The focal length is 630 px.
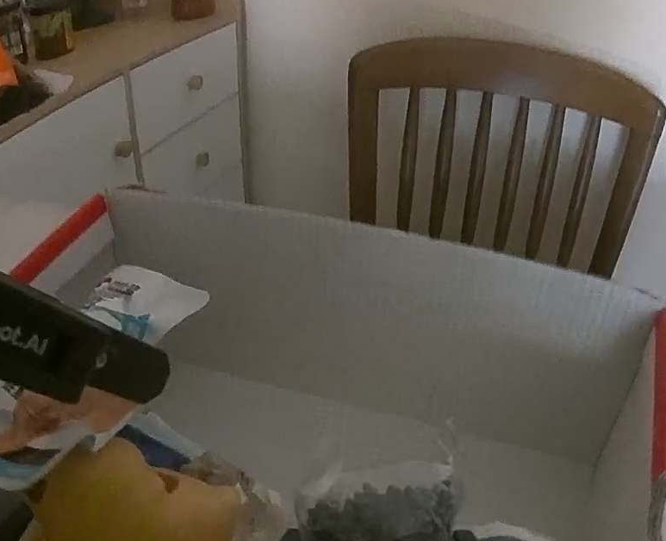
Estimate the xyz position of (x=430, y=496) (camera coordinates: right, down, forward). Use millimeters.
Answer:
(20, 46, 124)

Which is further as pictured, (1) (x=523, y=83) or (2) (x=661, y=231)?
(2) (x=661, y=231)

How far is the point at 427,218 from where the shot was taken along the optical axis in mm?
1043

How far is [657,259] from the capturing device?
0.99 meters

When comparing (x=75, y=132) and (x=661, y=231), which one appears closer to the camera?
(x=75, y=132)

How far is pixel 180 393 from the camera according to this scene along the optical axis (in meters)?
0.35

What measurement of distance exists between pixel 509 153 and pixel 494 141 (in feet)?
0.10

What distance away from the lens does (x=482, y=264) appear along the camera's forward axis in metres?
0.27

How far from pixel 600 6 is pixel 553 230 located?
37.0cm

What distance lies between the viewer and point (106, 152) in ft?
2.68

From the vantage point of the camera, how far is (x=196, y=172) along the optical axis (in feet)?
3.42

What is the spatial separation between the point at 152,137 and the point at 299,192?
1.210 feet

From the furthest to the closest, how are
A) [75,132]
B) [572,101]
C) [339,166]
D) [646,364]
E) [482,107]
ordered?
[339,166], [482,107], [572,101], [75,132], [646,364]

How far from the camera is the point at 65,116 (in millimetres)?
723

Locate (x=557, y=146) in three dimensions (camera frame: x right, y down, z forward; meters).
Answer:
(0.335, -0.199, 0.930)

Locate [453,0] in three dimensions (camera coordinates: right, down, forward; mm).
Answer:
(173, -420, 911)

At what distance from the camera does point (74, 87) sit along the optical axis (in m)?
0.74

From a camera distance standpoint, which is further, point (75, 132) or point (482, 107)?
point (482, 107)

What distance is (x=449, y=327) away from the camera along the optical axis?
29.0cm

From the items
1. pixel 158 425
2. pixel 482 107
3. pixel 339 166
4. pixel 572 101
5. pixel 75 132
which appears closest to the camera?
pixel 158 425

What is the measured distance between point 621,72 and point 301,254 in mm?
774

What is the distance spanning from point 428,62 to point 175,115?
37.9 cm

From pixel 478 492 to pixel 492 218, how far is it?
0.78 m
